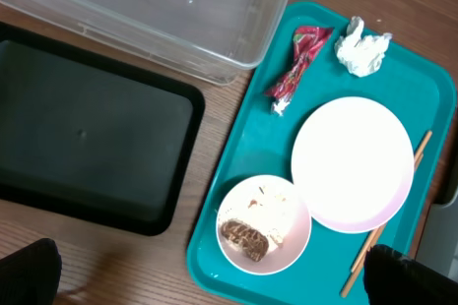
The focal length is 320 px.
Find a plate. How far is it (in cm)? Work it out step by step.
Position in the image: (352, 154)
Edge pixels: (352, 97), (352, 232)
Apparent size = 232 − 97 = 135 px
True size ≈ 18.5 cm
Distance = focal length × true size / apparent size = 320 × 18.5 / 135 = 43.9 cm
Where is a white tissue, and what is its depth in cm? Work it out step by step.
Position in the image: (360, 51)
Edge pixels: (340, 37), (382, 59)
Apparent size = √((382 − 340)² + (59 − 37)²) = 47 px
True size ≈ 6.6 cm
Distance = focal length × true size / apparent size = 320 × 6.6 / 47 = 44.9 cm
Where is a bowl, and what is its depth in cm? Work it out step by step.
Position in the image: (293, 223)
Edge pixels: (237, 185), (286, 266)
Apparent size = √((286 − 237)² + (266 − 185)²) = 95 px
True size ≈ 11.8 cm
Distance = focal length × true size / apparent size = 320 × 11.8 / 95 = 39.7 cm
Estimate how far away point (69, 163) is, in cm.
38.9
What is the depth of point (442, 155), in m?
0.487
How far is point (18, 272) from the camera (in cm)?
7.6
